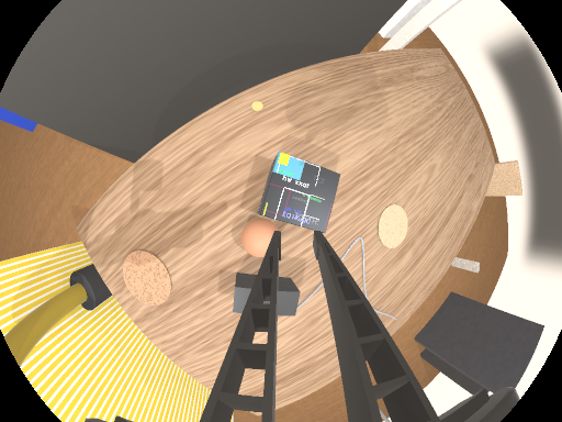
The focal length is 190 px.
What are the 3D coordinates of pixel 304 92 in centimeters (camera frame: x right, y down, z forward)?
(4.4, -22.1, 30.6)

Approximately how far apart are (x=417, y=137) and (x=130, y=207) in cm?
63.6

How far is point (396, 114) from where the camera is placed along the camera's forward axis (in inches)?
13.76

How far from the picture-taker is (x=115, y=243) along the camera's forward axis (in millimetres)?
248

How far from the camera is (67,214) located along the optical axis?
2.568ft

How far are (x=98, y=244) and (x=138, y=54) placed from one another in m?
0.453

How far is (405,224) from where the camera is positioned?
0.351 m

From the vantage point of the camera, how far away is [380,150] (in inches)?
13.33

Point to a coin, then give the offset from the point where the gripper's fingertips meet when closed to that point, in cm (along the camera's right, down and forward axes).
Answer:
(257,106), offset (-5.2, -19.9, 15.8)

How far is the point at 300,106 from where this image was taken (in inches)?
12.02

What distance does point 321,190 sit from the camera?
249 mm

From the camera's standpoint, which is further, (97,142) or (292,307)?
(97,142)

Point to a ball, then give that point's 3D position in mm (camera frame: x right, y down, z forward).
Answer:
(257, 236), at (-30, 33, 242)

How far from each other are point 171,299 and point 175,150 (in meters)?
0.257

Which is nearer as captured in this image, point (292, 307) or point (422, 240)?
point (292, 307)

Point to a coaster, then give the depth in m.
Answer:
(147,277), 0.258 m

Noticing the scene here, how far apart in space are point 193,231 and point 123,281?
0.188m

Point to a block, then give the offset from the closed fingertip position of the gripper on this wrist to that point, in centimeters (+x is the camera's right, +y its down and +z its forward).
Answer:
(284, 295), offset (-0.6, 9.8, 11.5)

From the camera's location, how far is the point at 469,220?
1.403 feet

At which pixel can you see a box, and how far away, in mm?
(299, 192), 244 mm

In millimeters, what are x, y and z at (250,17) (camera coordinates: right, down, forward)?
(-90, -576, 346)

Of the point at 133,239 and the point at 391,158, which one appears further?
the point at 391,158
